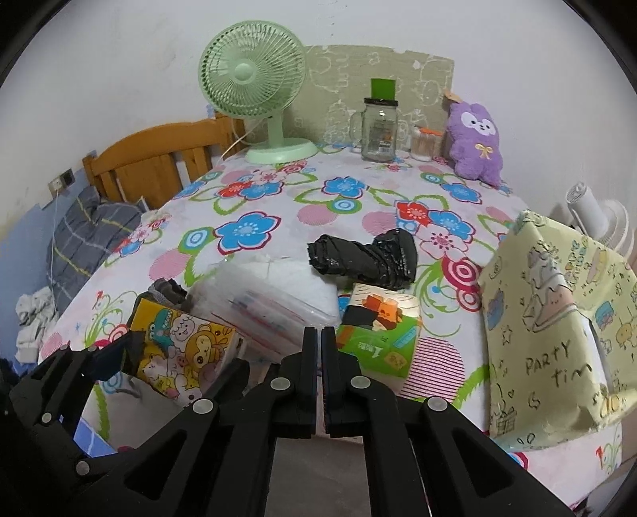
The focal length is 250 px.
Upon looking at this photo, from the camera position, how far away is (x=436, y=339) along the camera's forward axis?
17.6cm

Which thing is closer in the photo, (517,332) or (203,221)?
(517,332)

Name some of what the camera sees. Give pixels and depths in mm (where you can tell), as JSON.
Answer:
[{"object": "black plastic bag roll", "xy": [366, 254], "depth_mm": 191}, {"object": "wooden headboard", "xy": [159, 159], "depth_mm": 678}, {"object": "green fan", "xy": [254, 99], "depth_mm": 360}, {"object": "cotton-swab cup", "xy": [423, 145], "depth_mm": 470}, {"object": "green tissue pack", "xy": [378, 326], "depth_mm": 165}, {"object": "glass jar", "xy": [378, 127]}]

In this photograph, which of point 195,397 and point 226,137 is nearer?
point 195,397

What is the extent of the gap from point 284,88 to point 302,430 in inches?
19.00

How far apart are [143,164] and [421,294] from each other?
39.41 inches

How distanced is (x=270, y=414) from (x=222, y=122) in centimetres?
72.2

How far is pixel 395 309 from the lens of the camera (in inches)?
6.93

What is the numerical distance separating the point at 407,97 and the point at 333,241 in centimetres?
53.8

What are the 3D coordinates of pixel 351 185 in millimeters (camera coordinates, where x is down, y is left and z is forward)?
(-141, -57, 379)

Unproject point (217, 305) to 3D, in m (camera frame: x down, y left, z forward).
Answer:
(0.023, 0.070, 0.164)

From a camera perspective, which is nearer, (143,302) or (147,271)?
(143,302)

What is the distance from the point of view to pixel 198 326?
0.384 ft

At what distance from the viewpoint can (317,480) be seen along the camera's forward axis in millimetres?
107

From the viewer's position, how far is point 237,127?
0.575m

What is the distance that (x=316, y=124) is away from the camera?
568 millimetres

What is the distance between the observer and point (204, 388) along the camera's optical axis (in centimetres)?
10.3

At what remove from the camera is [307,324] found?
15.1 cm
